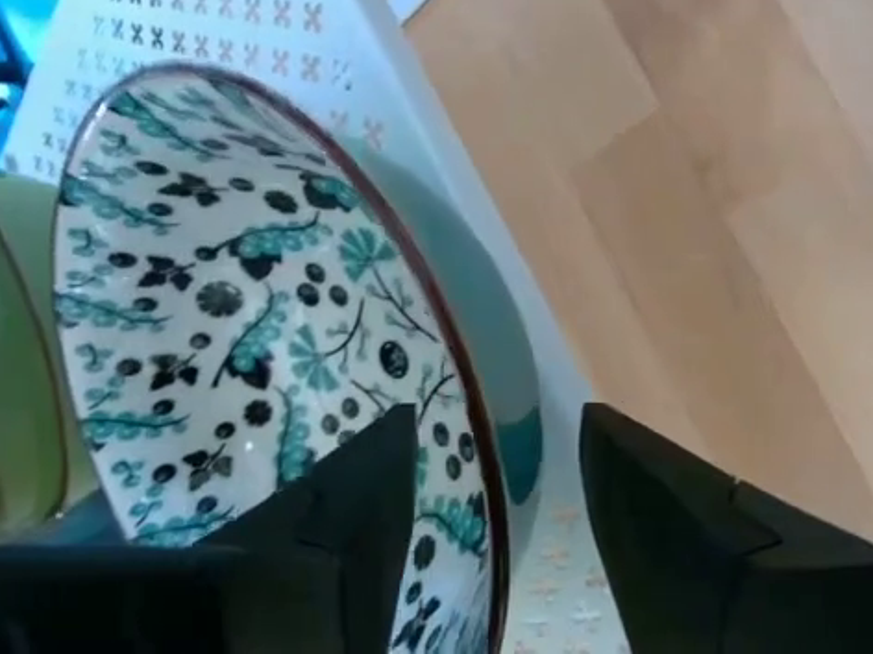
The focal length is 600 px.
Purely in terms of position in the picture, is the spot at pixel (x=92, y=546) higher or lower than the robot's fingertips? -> lower
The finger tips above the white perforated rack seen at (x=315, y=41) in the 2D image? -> no
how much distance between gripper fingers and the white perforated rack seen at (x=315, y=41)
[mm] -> 98
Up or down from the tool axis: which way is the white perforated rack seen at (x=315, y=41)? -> up
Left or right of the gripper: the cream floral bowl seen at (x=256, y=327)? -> left
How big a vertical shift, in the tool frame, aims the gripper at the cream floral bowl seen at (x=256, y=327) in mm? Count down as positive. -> -2
